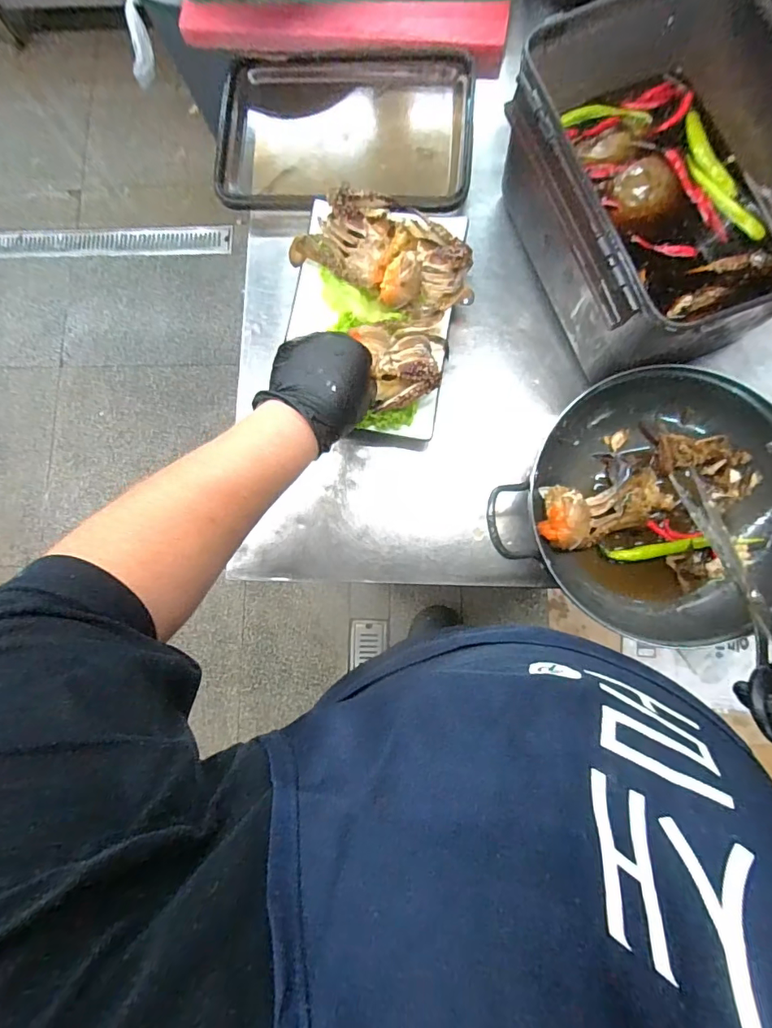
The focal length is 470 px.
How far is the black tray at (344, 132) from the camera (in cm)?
55.9
